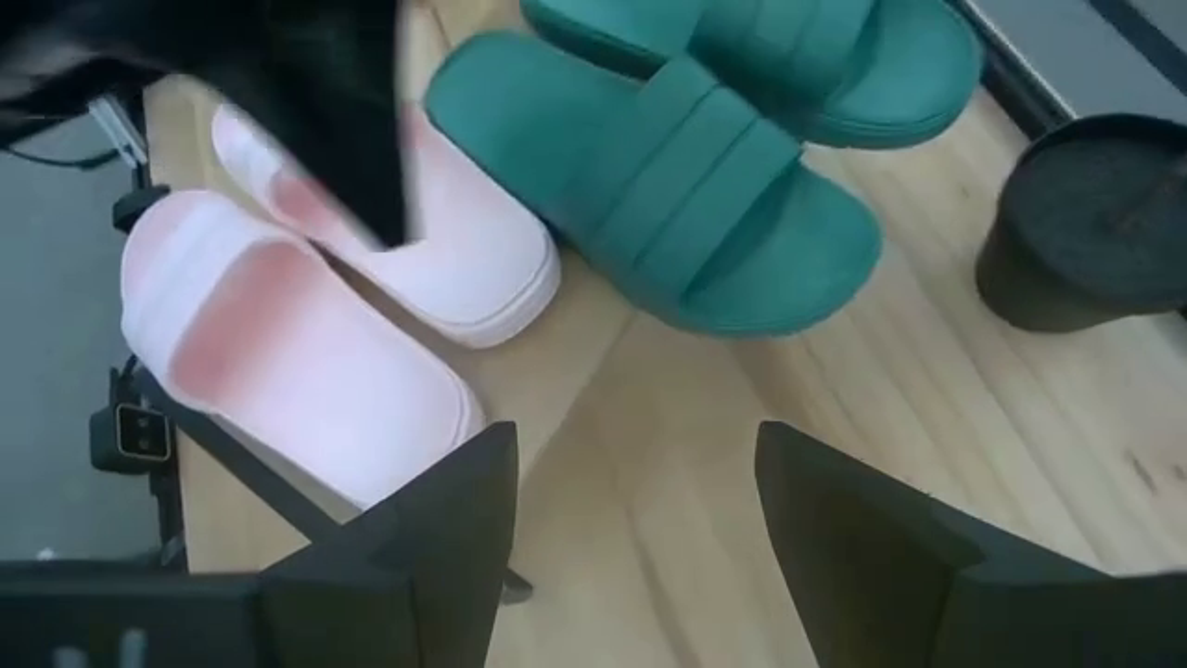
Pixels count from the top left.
Left/right direction to push the teal slide at <653, 167> to the pink slide at <262, 342>: left.
Considering only the image's vertical axis, the way the pink slide at <262, 342> lies from the teal slide at <653, 167> is down.
